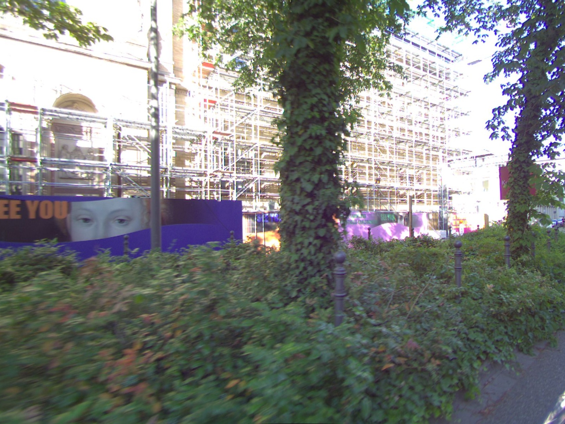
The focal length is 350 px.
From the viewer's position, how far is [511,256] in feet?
22.4

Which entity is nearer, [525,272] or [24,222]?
[525,272]

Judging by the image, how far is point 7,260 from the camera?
4.97m

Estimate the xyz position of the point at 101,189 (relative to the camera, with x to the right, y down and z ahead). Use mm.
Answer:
(-9210, -1123, 18311)

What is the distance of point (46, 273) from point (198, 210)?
3986mm

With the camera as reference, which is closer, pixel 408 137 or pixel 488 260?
pixel 488 260

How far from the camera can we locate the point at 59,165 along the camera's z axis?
57.2ft

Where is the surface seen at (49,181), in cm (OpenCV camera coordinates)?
(-1101, -138, 1718)

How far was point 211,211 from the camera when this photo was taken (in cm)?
924

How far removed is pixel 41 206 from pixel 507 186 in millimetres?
9481

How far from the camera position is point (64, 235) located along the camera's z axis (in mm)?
7508

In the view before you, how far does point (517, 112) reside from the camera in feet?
22.7

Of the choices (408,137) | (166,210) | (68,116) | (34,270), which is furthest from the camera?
(408,137)

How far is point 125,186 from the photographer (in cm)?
1686

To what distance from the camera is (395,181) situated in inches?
1246

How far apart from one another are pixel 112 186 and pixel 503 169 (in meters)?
17.5

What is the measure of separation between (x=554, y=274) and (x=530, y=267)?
2.08 ft

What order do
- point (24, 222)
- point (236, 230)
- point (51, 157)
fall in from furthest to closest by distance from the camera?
point (51, 157)
point (236, 230)
point (24, 222)

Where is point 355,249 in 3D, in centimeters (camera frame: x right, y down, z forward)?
(177, 87, 838)

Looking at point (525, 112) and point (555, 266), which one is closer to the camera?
point (525, 112)

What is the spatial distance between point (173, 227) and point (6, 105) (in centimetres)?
1035

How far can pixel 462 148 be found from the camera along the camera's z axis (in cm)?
3322

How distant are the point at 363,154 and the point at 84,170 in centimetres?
2101
